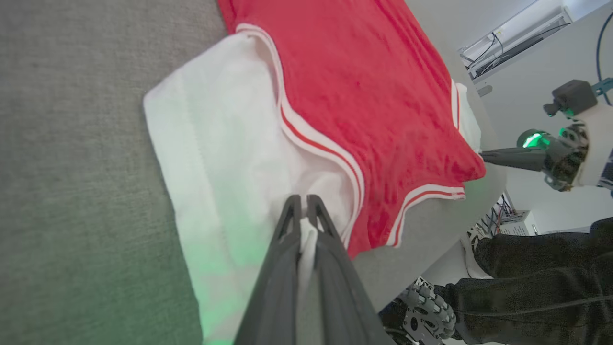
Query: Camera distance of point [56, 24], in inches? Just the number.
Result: 3.9
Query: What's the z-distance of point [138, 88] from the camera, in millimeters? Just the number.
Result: 110
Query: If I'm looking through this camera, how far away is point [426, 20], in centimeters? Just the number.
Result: 38.3
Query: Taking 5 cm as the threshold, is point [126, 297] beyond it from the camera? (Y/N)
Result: Y.
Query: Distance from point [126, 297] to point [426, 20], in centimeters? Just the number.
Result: 49.5
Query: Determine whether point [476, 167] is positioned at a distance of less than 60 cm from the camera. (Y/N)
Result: Y.
